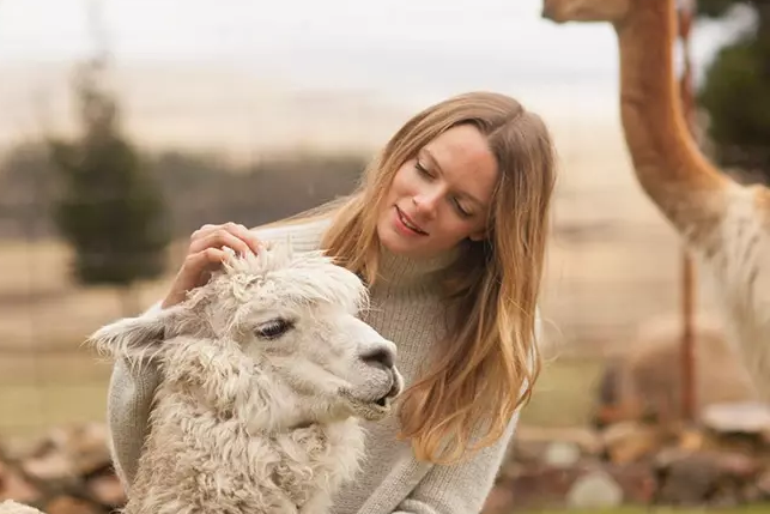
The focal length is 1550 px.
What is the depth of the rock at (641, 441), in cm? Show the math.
Edge pixels: (601, 448), (675, 434)
True size ≈ 38.3 cm
Size in the image = sqrt((675 - 601)^2 + (448 - 434)^2) = 75 px
Distance from the camera = focal length * true size / size in the image = 1550 * 38.3 / 75 = 791.5 cm
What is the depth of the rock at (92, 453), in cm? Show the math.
Edge pixels: (80, 426), (96, 472)
True size ≈ 21.7 cm
Size in the image = sqrt((96 - 80)^2 + (472 - 426)^2) = 49 px
Distance from the camera = focal length * true size / size in the image = 1550 * 21.7 / 49 = 686.4 cm
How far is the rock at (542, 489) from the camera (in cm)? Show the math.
Edge pixels: (504, 481), (579, 473)
True size ≈ 35.8 cm
Size in the image = sqrt((579 - 504)^2 + (481 - 473)^2) = 75 px
Distance from the camera = focal length * true size / size in the image = 1550 * 35.8 / 75 = 739.9 cm
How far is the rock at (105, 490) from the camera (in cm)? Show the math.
Edge pixels: (97, 475), (114, 510)
True size ≈ 16.6 cm
Size in the image = sqrt((114 - 97)^2 + (510 - 475)^2) = 39 px
Distance from the camera = focal length * true size / size in the image = 1550 * 16.6 / 39 = 659.7 cm
